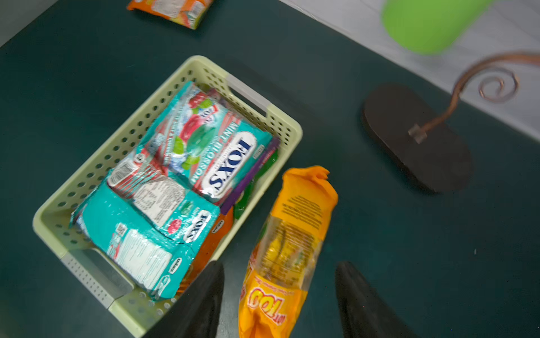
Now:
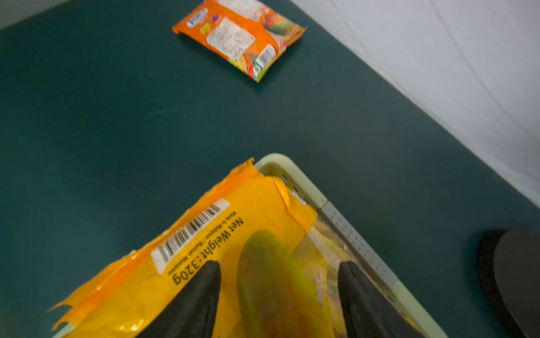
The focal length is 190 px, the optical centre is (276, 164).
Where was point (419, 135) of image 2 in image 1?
[321, 42]
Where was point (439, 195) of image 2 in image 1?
[335, 79]
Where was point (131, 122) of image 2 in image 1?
[113, 76]
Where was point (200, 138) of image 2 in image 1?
[161, 77]
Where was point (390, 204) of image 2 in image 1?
[299, 90]
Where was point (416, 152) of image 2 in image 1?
[318, 54]
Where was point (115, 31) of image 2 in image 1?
[87, 19]
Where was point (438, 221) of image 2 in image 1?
[333, 95]
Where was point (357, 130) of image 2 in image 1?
[273, 48]
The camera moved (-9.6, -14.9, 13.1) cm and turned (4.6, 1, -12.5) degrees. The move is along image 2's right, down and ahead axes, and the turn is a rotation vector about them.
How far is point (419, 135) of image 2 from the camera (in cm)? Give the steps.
Same point in image 1: (321, 42)
Lens distortion: small, but non-square pixels can throw off triangulation
Depth by eye ≈ 31.6 cm
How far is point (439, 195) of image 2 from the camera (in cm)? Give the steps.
Same point in image 1: (335, 79)
Lens distortion: small, but non-square pixels can throw off triangulation
Depth by eye ≈ 28.3 cm
